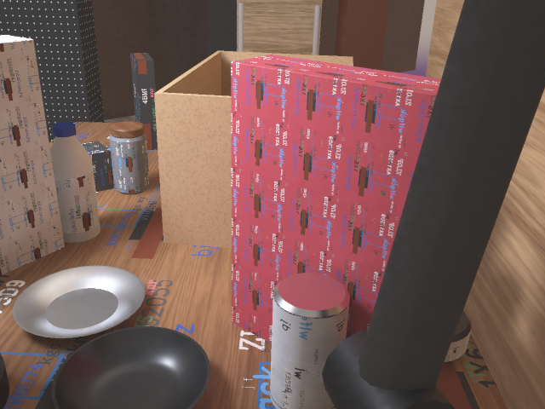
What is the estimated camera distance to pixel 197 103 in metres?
0.69

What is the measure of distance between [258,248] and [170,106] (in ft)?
0.85

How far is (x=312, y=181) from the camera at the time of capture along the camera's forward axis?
0.48 metres

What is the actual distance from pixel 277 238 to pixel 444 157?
0.25 meters

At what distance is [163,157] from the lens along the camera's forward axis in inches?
28.60

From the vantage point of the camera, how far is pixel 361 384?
1.195 ft

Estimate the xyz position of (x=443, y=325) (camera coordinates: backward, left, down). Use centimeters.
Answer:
(-33.1, -10.5, 7.4)

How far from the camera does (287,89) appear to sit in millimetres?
462

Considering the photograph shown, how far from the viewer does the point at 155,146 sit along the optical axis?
3.800 feet

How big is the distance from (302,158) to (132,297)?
29.1 centimetres

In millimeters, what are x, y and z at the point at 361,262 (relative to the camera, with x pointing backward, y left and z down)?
(-472, -79, 51)

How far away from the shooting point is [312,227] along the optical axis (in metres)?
0.49

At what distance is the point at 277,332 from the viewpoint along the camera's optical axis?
45.9 cm

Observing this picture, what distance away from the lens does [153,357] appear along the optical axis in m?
0.54

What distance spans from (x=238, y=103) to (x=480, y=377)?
36.7 cm

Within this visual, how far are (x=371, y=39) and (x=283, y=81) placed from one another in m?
1.98

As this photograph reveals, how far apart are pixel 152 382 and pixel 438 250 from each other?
1.084 feet

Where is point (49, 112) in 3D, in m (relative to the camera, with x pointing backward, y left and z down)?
(-1.972, 0.830, -0.341)
